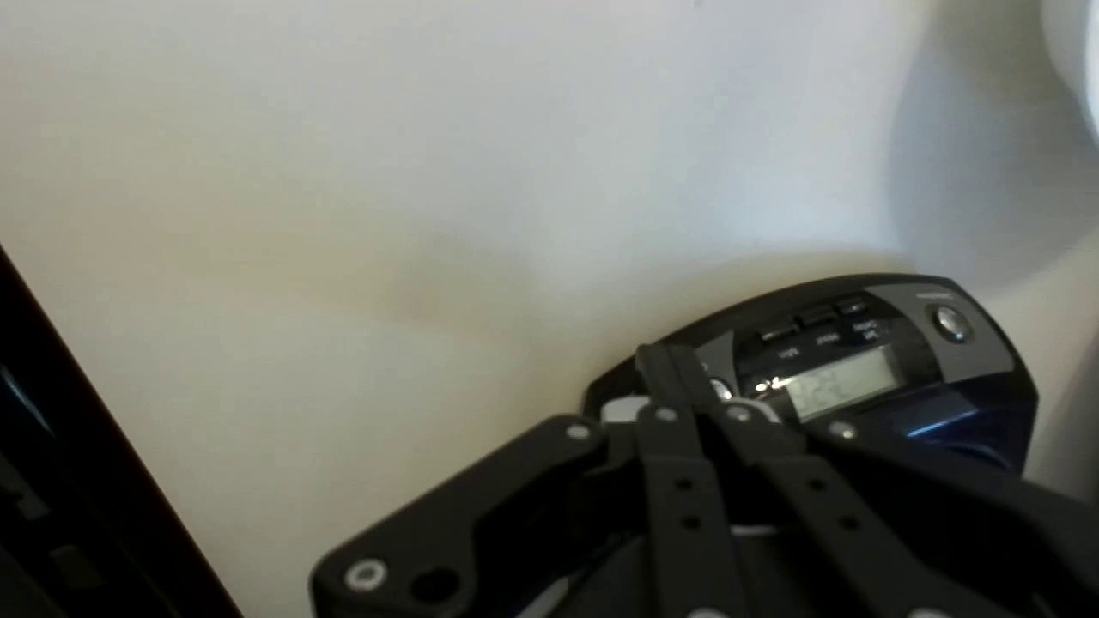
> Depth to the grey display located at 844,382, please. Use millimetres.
Looks like 181 millimetres.
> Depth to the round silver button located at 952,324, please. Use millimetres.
Looks like 193 millimetres.
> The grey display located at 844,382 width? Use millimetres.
About 12 millimetres across.
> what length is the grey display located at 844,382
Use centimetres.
I'd say 3.2 centimetres.
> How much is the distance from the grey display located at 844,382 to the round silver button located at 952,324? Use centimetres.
Somewhere around 4.3 centimetres.
